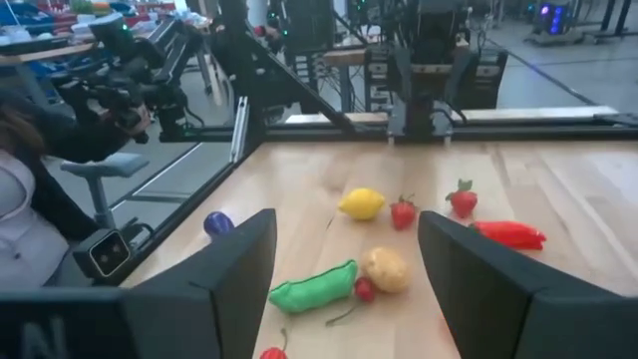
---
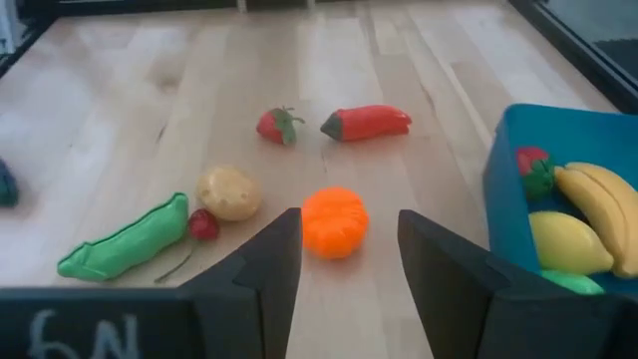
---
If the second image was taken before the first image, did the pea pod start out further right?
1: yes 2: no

2

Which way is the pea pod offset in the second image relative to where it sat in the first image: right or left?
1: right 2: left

2

